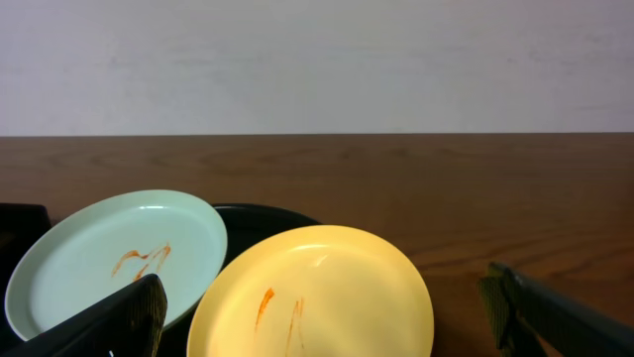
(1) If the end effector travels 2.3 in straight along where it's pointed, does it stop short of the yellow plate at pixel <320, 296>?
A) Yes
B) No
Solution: A
